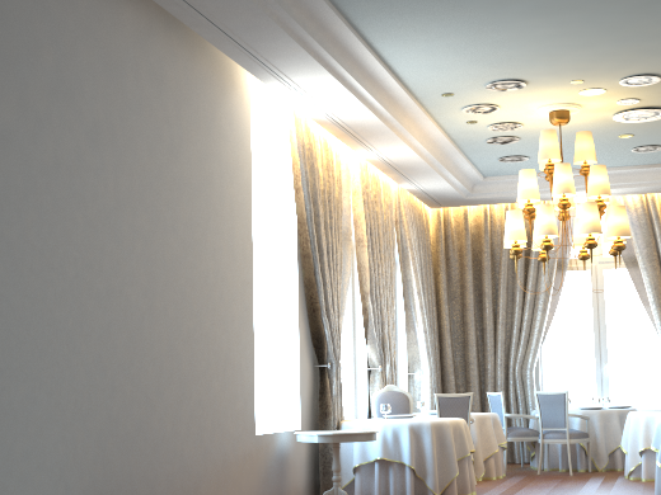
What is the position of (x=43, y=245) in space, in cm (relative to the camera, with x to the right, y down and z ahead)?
(-180, -1, 705)

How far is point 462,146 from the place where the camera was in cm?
1484

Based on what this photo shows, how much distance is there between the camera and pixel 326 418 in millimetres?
12134

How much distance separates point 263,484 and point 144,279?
3.09 m

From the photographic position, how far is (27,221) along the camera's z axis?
688 centimetres

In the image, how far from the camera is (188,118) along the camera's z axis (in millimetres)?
9404

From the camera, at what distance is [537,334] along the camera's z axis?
17.4 m

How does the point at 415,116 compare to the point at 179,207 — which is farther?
the point at 415,116

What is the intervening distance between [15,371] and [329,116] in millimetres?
6009

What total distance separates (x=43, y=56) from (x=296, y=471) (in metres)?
5.84

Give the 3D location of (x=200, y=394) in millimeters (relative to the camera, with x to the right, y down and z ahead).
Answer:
(-1079, 1215, 9297)

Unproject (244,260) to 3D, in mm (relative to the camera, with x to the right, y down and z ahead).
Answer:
(-800, 124, 10485)

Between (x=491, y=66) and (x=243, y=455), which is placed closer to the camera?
(x=243, y=455)

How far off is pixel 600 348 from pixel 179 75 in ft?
34.3

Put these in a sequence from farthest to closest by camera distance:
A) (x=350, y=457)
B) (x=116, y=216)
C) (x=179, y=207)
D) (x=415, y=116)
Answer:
(x=415, y=116) → (x=350, y=457) → (x=179, y=207) → (x=116, y=216)

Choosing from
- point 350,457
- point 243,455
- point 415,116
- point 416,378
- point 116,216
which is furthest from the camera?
point 416,378

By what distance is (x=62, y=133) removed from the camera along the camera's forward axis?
24.2 ft

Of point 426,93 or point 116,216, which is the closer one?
point 116,216

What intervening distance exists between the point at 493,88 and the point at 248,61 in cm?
316

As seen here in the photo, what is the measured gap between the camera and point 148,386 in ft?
27.4

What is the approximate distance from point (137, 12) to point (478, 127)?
616 centimetres

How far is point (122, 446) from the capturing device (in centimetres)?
792

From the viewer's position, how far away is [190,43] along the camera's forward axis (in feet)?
31.2
